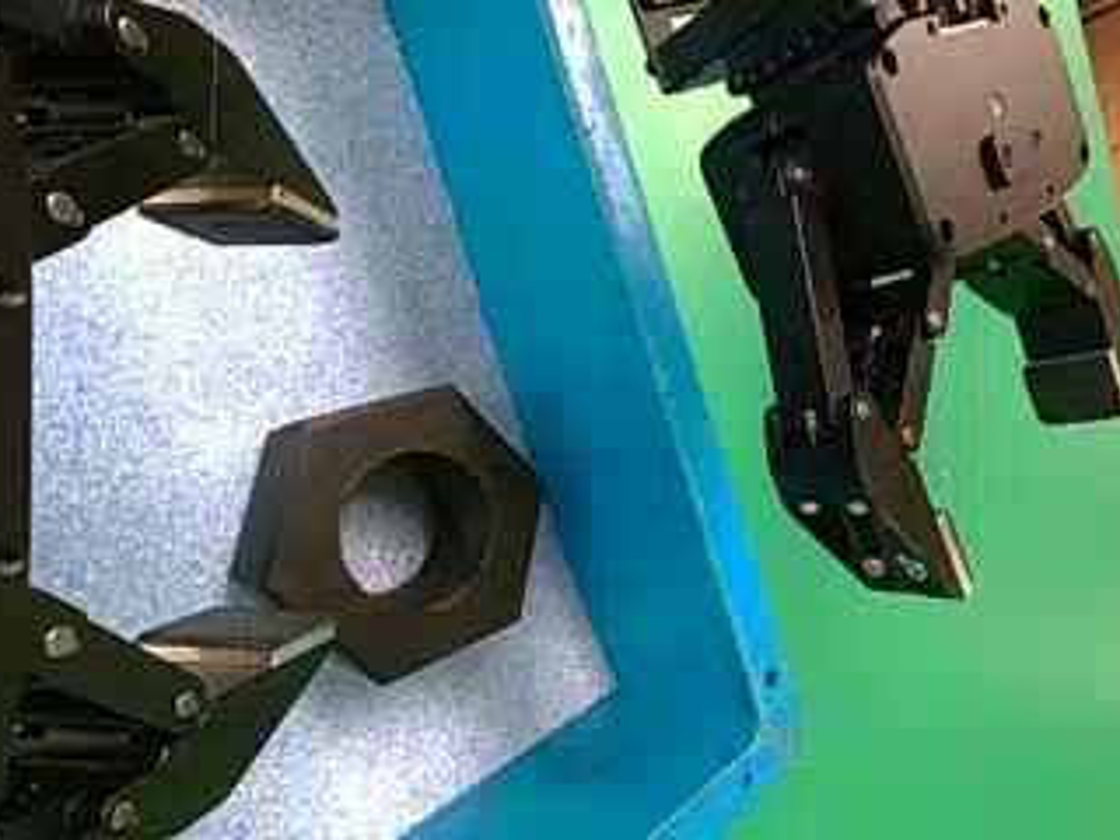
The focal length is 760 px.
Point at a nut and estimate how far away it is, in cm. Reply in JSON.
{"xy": [295, 509], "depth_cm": 23.4}
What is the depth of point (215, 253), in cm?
25.4
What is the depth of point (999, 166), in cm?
16.3
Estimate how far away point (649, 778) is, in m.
0.269
